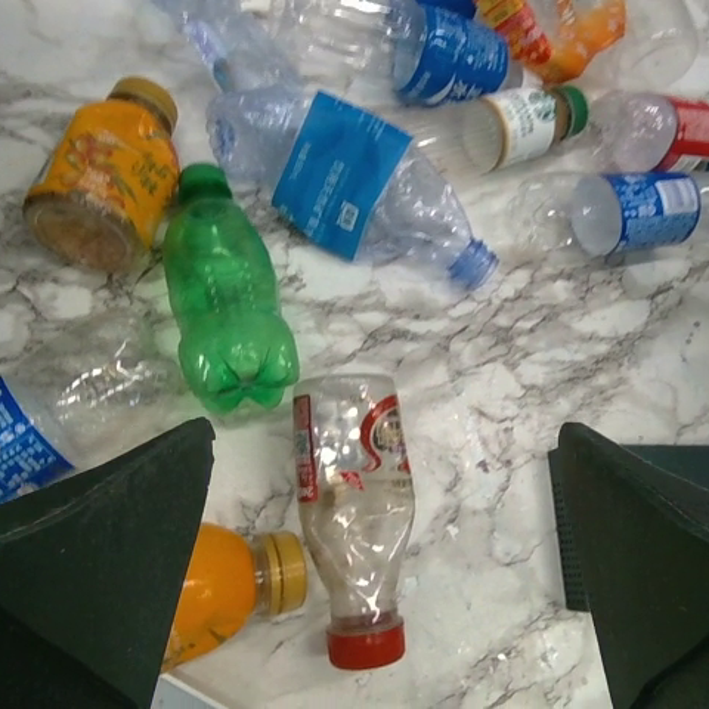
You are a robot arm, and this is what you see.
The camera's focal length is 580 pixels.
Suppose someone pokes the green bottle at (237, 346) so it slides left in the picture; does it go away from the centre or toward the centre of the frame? away from the centre
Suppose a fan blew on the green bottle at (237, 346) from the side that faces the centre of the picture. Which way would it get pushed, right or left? left
